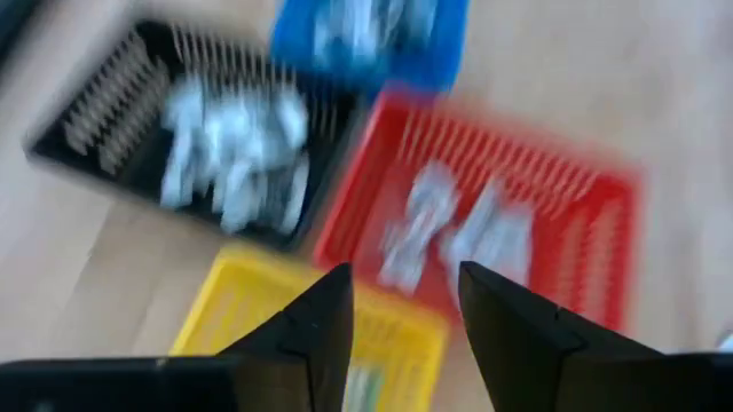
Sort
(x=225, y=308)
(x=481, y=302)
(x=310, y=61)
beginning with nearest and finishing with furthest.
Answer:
(x=481, y=302), (x=225, y=308), (x=310, y=61)

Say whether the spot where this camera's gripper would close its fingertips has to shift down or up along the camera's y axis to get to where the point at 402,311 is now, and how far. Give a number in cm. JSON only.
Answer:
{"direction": "down", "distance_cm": 2.7}

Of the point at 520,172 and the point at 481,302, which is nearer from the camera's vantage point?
the point at 481,302

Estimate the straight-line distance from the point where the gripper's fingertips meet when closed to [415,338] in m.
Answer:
0.090

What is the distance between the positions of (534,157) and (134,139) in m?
0.252

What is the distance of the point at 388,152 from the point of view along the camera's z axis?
0.802 feet

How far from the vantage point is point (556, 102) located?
0.276 metres

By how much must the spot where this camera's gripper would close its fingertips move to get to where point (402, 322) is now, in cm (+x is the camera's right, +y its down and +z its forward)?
(0.5, 3.3, 6.3)

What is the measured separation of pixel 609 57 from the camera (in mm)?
291

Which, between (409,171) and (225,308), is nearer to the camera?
(225,308)

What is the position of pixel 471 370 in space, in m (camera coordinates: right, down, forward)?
(0.059, 0.093, 0.215)

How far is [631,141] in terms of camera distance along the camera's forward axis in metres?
0.269

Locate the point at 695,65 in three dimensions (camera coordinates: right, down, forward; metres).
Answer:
(0.260, -0.115, 0.292)

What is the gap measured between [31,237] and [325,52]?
0.212 m

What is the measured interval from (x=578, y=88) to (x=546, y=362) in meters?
0.281

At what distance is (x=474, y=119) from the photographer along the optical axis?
0.206 m

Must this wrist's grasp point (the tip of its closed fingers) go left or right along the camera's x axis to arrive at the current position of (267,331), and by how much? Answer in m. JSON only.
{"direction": "left", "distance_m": 0.028}

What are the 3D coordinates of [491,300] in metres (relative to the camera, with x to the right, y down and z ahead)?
(0.027, 0.020, 0.082)

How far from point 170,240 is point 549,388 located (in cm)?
22.6

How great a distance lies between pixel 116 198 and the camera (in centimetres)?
23.4

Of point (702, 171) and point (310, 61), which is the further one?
point (702, 171)

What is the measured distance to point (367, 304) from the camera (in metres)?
0.171

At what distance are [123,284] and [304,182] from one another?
0.123 m

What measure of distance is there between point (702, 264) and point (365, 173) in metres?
0.230

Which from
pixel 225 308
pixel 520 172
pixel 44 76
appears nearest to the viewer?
pixel 225 308

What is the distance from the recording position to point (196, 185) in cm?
23.2

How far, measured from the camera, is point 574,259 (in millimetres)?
221
